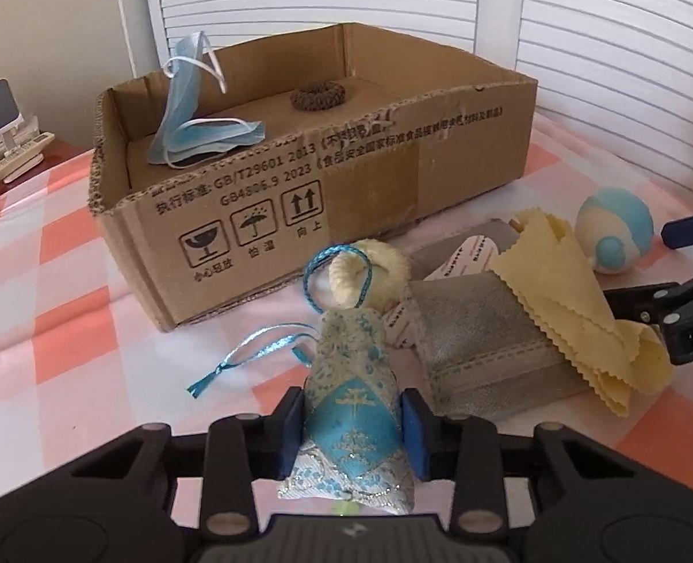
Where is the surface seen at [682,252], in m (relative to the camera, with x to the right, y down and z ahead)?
(0.225, -0.022, 0.223)

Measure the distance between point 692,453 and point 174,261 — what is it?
249 mm

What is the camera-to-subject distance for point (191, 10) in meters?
0.69

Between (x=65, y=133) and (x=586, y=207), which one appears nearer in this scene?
(x=586, y=207)

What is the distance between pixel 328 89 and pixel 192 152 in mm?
139

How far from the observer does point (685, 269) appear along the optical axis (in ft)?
0.69

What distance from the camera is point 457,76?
28.5 cm

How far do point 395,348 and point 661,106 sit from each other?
396mm

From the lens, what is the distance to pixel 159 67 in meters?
0.85

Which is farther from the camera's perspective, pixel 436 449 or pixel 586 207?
pixel 586 207

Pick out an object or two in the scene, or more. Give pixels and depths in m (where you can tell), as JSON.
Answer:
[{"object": "cream scrunchie", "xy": [371, 267], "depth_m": 0.210}, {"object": "cardboard box", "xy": [359, 186], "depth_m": 0.206}, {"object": "grey pouch", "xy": [480, 347], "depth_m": 0.164}, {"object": "brown hair tie", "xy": [322, 97]}, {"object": "yellow cloth", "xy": [566, 301], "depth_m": 0.159}, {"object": "blue face mask", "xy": [192, 123], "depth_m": 0.282}]

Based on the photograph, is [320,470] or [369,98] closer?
[320,470]

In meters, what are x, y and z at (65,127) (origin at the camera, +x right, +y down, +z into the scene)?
(-0.619, -0.344, 0.752)

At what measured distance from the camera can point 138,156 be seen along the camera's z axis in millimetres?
322

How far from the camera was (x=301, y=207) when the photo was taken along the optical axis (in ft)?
0.64

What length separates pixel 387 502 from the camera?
0.11 meters

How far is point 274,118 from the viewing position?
34.8cm

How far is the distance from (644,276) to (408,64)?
253mm
